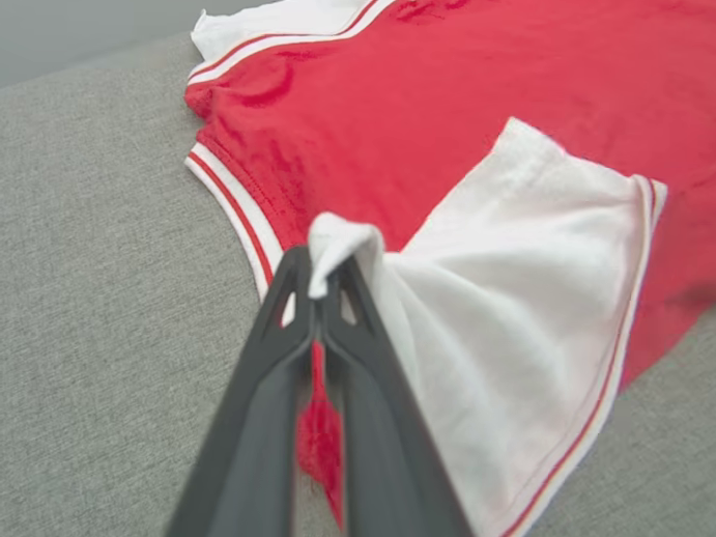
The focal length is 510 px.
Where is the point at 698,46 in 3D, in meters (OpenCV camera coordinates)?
(0.195, -0.128, 0.299)

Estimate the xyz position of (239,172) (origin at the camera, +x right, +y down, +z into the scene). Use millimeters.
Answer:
(-56, -46, 233)

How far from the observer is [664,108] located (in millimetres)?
266

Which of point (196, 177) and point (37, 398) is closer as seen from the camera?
point (37, 398)

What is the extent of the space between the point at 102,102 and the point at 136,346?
0.18 meters

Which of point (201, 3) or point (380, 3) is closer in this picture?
point (380, 3)

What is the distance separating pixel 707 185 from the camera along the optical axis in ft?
0.76

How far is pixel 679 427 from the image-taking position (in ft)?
0.60

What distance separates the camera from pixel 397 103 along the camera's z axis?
26.7 centimetres

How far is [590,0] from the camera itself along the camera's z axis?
332 millimetres

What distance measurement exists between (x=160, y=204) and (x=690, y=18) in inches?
13.15

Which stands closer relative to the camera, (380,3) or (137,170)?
(137,170)

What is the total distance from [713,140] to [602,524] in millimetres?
186

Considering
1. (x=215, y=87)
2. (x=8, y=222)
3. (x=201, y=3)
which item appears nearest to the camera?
(x=8, y=222)

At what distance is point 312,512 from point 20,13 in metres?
0.53

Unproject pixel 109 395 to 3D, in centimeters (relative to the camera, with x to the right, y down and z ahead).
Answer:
(-9.0, 4.6, 17.7)

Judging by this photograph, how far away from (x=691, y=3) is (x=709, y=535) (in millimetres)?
308

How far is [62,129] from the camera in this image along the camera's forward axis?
0.26 meters

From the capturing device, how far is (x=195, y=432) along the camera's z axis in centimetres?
17.3

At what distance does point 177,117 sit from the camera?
0.27m

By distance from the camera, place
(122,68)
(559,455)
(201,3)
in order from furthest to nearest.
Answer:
(201,3), (122,68), (559,455)

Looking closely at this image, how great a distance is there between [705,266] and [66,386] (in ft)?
0.82

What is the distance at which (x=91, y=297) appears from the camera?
199mm
